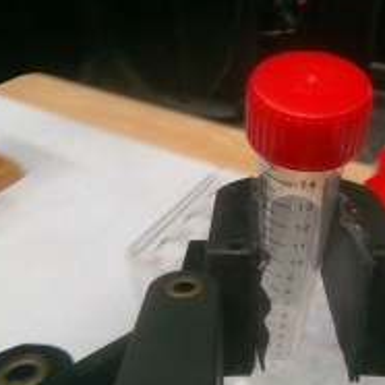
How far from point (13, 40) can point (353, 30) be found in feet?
3.77

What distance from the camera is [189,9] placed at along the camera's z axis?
147.7 centimetres

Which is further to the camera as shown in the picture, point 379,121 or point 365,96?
point 379,121

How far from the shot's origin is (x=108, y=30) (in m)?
1.56

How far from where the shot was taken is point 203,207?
0.851 ft

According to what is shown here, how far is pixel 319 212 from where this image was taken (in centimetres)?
7.3

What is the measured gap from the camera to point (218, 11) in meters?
1.46

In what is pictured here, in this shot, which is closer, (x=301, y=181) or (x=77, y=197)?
(x=301, y=181)

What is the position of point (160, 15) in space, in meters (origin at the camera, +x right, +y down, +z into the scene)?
(-0.101, -0.590, 1.521)

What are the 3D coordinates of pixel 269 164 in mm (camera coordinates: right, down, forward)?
(12, -4, 67)

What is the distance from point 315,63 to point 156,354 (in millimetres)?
45

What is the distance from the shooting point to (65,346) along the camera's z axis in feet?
0.92

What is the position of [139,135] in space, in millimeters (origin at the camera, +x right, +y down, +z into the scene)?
(-57, -64, 514)

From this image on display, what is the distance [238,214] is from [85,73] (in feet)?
5.42

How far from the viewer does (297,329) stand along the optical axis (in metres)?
0.09

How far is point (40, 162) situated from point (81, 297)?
0.18m

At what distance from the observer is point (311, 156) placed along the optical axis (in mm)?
60

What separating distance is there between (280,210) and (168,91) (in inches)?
65.65

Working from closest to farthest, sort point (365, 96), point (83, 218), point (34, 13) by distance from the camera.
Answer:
point (365, 96), point (83, 218), point (34, 13)

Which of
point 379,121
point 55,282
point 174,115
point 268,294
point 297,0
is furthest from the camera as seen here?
point 297,0

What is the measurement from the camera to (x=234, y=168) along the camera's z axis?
44.6 centimetres

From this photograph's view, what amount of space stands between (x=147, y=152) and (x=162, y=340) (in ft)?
1.29
